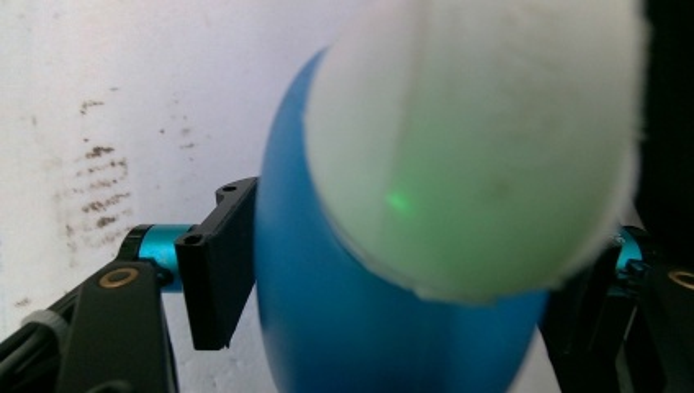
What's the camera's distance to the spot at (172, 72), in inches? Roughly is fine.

The camera is 9in from the spot at (172, 72).

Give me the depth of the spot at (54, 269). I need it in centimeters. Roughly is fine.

Roughly 21cm.

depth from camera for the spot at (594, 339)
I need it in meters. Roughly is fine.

Around 0.09m.

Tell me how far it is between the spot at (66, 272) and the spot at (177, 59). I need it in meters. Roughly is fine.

The distance is about 0.15m.

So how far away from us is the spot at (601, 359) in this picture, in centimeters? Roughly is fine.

I'd estimate 9cm.

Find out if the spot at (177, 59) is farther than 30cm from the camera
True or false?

false

